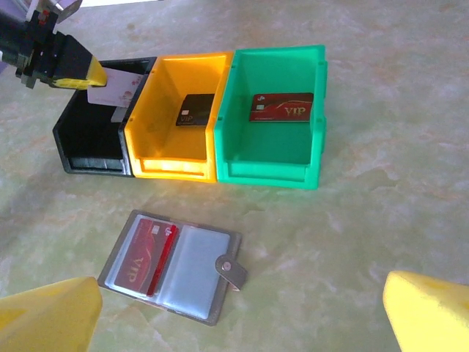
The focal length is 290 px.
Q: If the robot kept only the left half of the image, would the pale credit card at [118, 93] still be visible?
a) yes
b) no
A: a
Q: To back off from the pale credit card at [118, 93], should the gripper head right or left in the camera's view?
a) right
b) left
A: a
